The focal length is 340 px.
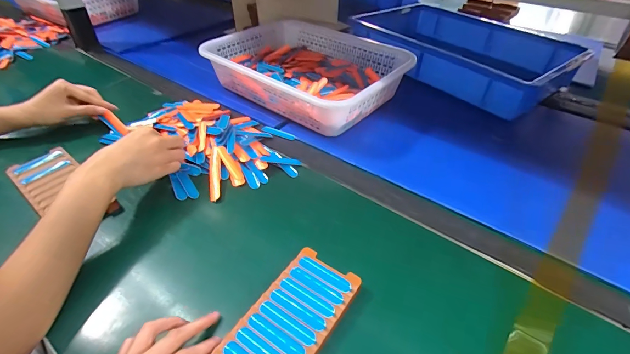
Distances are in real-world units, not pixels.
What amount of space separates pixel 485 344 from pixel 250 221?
0.936ft

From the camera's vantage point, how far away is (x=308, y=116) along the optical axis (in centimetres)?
54.9

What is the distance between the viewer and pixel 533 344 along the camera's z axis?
0.300m

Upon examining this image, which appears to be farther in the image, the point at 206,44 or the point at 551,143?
the point at 206,44

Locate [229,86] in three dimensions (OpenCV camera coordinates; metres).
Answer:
(-0.167, -0.178, 0.660)

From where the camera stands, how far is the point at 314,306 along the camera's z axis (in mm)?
326

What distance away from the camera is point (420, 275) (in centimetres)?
36.5

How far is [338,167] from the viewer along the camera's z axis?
49.8 cm

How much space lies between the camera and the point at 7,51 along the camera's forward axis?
0.821m

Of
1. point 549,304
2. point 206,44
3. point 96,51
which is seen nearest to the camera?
point 549,304

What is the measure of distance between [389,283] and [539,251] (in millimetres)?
163

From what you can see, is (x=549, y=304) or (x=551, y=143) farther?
(x=551, y=143)

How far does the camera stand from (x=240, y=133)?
0.547m

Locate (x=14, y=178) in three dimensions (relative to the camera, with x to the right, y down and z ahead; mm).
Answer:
(-399, 3, 448)

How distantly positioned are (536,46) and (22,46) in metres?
1.237

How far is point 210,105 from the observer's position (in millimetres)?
646

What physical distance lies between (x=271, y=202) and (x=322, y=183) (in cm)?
7.5

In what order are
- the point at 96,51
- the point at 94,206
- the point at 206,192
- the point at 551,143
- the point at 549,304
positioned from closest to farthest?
the point at 549,304, the point at 94,206, the point at 206,192, the point at 551,143, the point at 96,51

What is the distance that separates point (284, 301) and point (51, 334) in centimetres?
22.4

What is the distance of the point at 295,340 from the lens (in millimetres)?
304

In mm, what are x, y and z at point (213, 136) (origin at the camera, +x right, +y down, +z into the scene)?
(-157, -63, 523)

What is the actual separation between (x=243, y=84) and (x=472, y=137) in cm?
41.0
